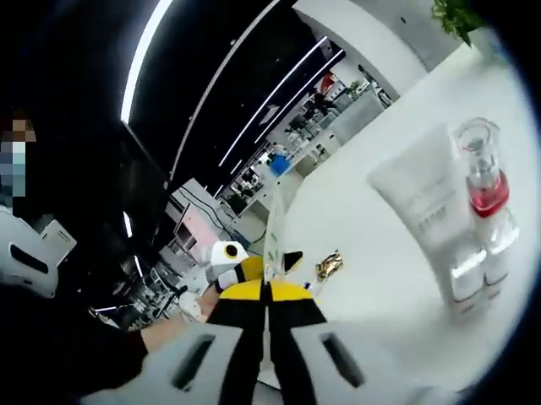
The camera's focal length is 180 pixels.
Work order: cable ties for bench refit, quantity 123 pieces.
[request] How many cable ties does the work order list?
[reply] The work order lists 123 pieces.
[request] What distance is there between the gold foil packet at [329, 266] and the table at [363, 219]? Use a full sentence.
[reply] The distance separating the gold foil packet at [329, 266] and the table at [363, 219] is roughly 13cm.
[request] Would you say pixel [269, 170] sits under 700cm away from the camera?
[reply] Yep
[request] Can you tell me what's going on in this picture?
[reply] A tilted wide-angle view shows a gripper with black and yellow fingers over a white tabletop holding a white tube, clear bottles and a shiny gold item, with a large room lit by strip lights behind.
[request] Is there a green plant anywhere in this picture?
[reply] Yes, there are green leaves at the top right.
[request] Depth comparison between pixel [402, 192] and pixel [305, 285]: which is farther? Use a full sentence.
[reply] In this photo, of pixel [402, 192] and pixel [305, 285], the more distant one is pixel [305, 285].
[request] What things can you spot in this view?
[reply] I can see a white tabletop, a white tube, clear bottles with a red band, a crumpled gold item, a green plant, gripper fingers with yellow tips, and an office-like room with strip lights.
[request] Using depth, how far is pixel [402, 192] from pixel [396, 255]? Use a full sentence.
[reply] The direct distance between pixel [402, 192] and pixel [396, 255] works out to 15cm.
